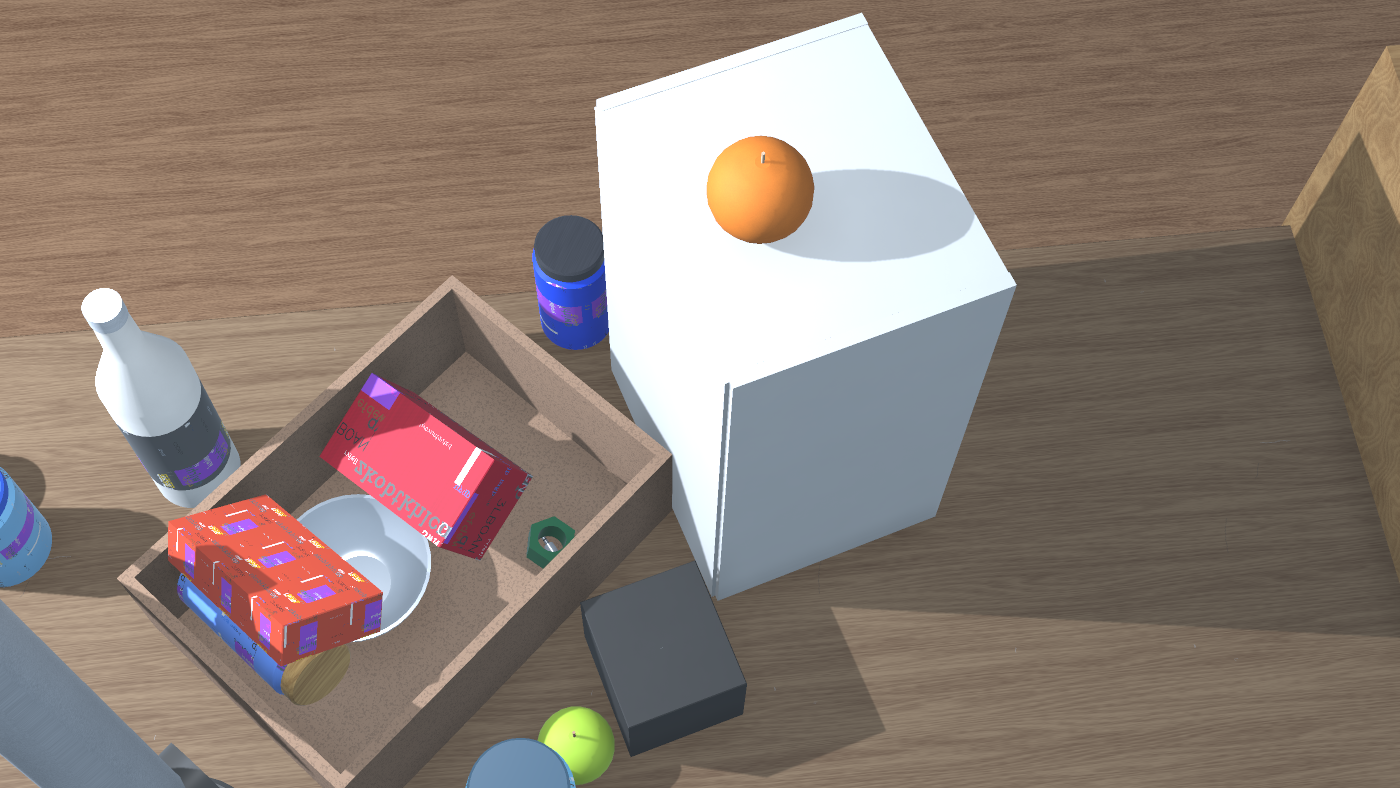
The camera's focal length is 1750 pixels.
### How distant is the bottle near [159, 404] from pixel [422, 292] in metres? Leave out the unit.
1.24

### How far is it from pixel [724, 350] over to the box near [425, 467] in metres? Leave out the unit.
0.39

### What distance separates the nut near [544, 530] from the camera in metres? Leave out the unit.
1.54

